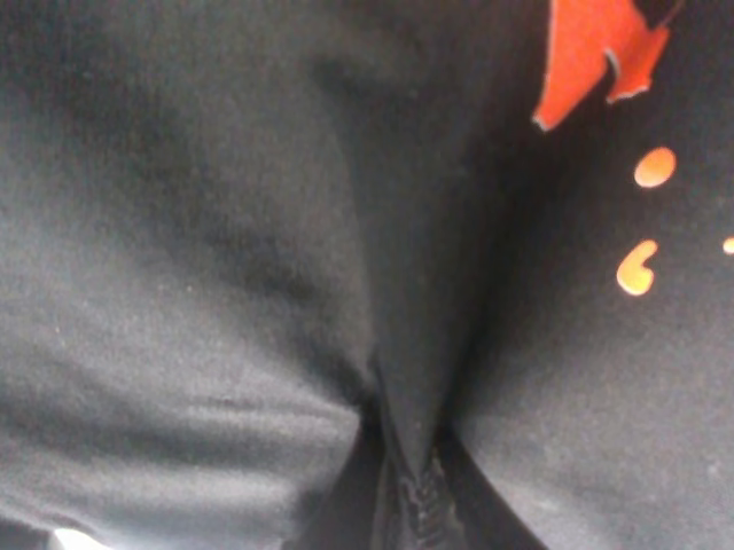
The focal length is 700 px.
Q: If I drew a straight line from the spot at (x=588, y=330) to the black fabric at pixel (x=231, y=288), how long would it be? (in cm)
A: 5.7 centimetres
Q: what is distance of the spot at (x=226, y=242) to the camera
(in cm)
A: 10.4 centimetres, roughly.
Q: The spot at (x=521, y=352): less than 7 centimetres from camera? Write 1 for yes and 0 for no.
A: 0
